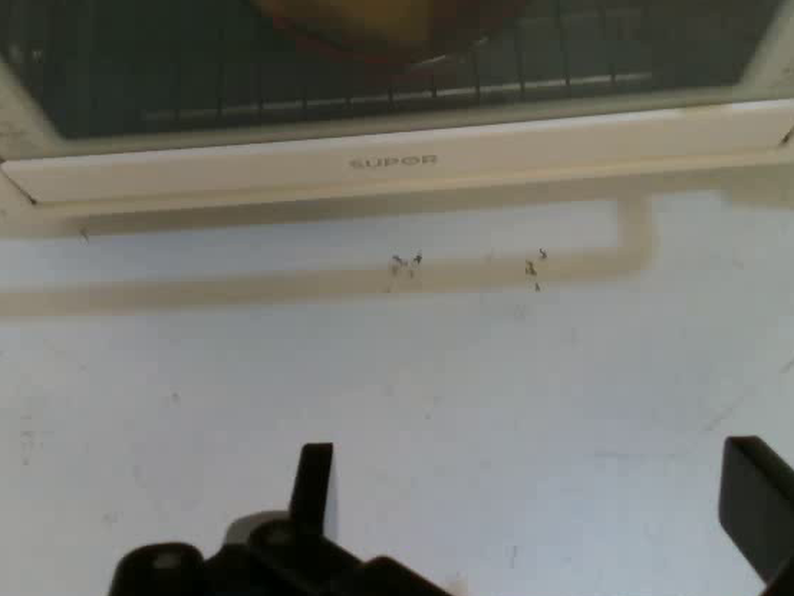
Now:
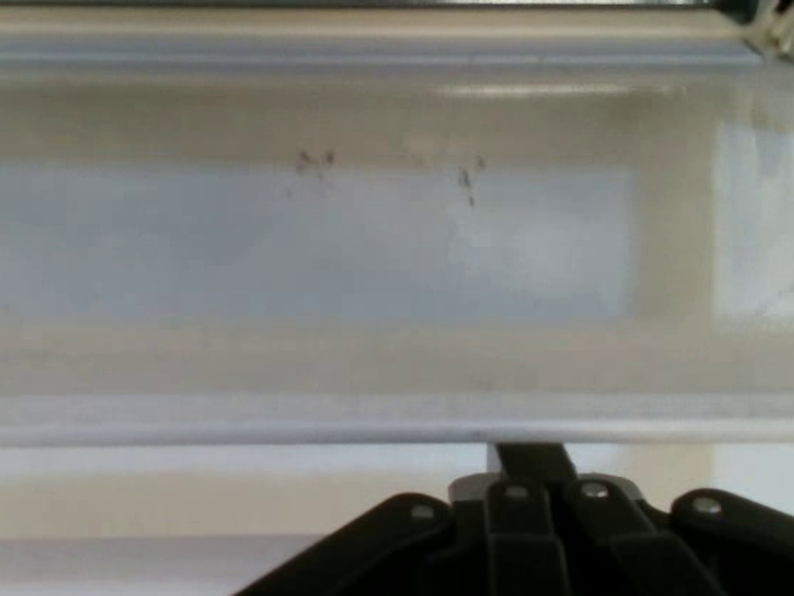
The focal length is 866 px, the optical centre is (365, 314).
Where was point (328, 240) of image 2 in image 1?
[421, 325]
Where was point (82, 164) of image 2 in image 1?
[223, 278]
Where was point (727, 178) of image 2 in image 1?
[753, 250]
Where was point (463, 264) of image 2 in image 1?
[533, 338]
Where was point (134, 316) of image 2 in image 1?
[273, 398]
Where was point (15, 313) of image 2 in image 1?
[182, 401]
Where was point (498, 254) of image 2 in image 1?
[562, 328]
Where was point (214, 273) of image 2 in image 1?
[332, 359]
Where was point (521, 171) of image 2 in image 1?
[577, 256]
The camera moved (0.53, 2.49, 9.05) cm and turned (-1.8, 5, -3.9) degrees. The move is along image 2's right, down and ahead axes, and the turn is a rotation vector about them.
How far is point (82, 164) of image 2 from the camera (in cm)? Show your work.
Match in image 1: (223, 278)
Lens distortion: small
With the camera's turn undone = (223, 278) rotated by (1.8, -5, 3.9) degrees = (148, 237)
Disparity in y = 237 - 164 = 73 px
Pixels from centre = 237 - 314 = -77 px
Depth = (focal length * move down - pixels from centre * move ahead) / disparity = (866 * 2.49 - (-77) * 9.05) / 73 = (2156.34 - (-696.85)) / 73 = 2853.19 / 73 = 39.1 cm
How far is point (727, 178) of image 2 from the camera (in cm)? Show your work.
Match in image 1: (753, 250)
Lens distortion: small
With the camera's turn undone = (753, 250) rotated by (1.8, -5, 3.9) degrees = (670, 248)
Disparity in y = 248 - 178 = 70 px
Pixels from centre = 248 - 314 = -66 px
Depth = (focal length * move down - pixels from centre * move ahead) / disparity = (866 * 2.49 - (-66) * 9.05) / 70 = (2156.34 - (-597.3)) / 70 = 2753.64 / 70 = 39.3 cm
